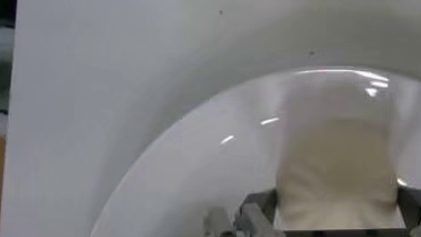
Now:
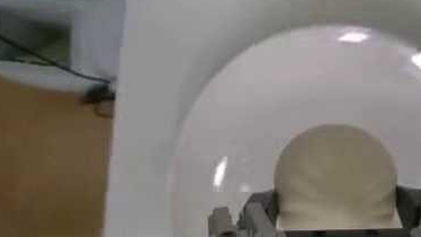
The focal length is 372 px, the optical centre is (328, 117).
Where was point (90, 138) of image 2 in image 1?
hidden
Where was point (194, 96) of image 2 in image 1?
[119, 176]
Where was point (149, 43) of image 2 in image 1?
[51, 103]
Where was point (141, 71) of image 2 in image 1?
[40, 145]
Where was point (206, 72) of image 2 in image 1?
[136, 140]
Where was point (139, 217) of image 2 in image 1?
out of view
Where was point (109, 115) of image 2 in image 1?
hidden
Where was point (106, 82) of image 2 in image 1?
hidden
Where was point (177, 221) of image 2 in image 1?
out of view
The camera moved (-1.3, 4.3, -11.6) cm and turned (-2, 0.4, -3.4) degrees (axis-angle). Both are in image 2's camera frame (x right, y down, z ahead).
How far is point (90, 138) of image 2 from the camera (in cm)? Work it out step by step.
Match in image 1: hidden, so can't triangulate
Depth ≈ 106.5 cm
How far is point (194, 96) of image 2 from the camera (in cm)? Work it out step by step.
Match in image 1: (119, 176)
Lens distortion: small
Corrected for the turn = (119, 176) rotated by (2, -0.4, 3.4) degrees = (114, 150)
Shift in x = 114 - 194 = -80 px
Pixels from centre = 114 - 328 = -214 px
Depth = (focal length × move right - pixels from centre × move ahead) / shift = (372 × (-1.3) - (-214) × (-11.6)) / (-80) = (-483.6 - 2482.4) / (-80) = -2966 / (-80) = 37.1 cm
